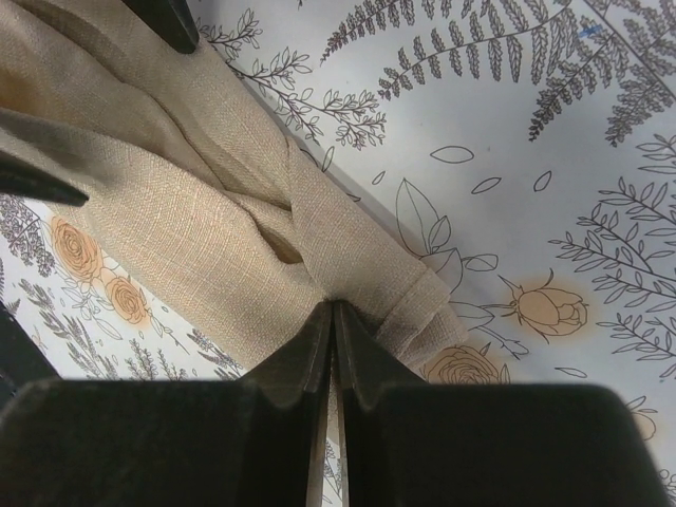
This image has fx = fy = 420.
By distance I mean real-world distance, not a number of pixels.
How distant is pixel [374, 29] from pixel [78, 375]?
27.2 cm.
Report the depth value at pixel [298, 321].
14.7 cm.
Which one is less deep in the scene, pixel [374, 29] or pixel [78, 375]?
Pixel [374, 29].
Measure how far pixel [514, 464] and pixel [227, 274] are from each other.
12.9 cm.
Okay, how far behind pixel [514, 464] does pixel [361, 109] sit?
10.0 cm.
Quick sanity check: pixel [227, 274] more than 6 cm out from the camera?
Yes.
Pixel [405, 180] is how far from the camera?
13.2 cm.
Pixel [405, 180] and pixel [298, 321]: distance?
6.1 cm.
